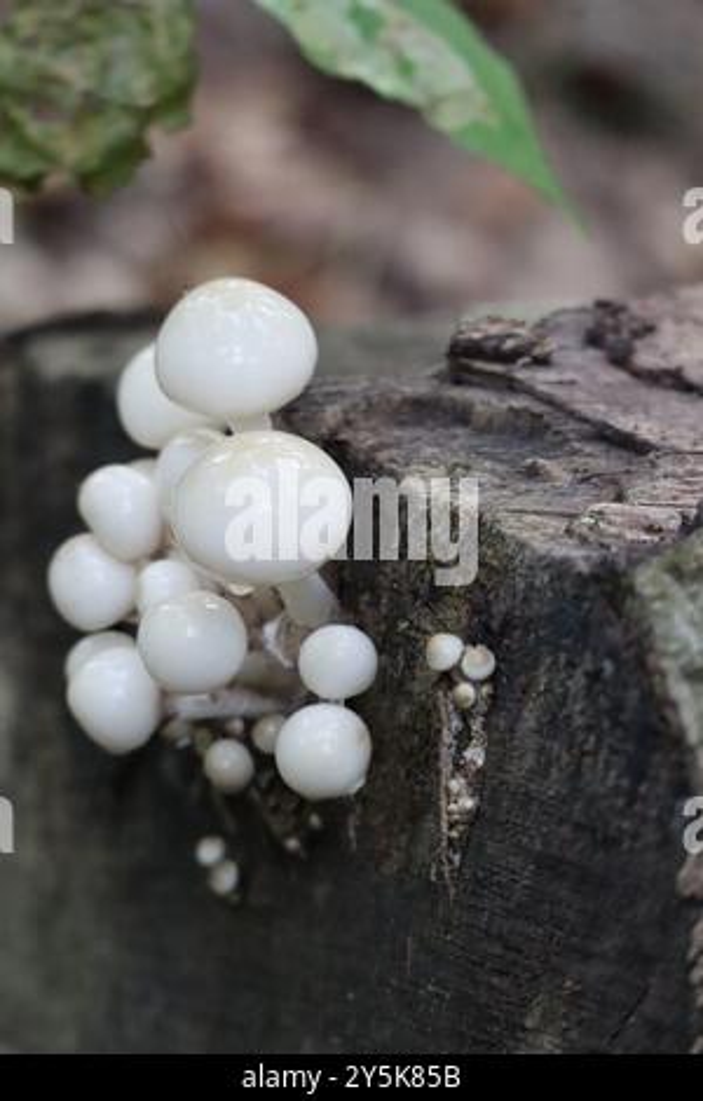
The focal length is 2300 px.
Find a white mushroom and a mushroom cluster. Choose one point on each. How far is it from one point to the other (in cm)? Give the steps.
White mushroom: pixel (265, 514), depth: about 37.5 cm
Mushroom cluster: pixel (219, 561), depth: about 37.8 cm
Offset in the image plane: about 1.1 cm
Depth offset = 37.8 - 37.5 = 0.3 cm
Total distance = sqrt(offset in the image plane^2 + depth offset^2) = sqrt(1.1^2 + 0.3^2) = 1.1 cm
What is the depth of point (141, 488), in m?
0.43
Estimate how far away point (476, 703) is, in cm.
39.3
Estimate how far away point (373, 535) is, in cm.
41.4
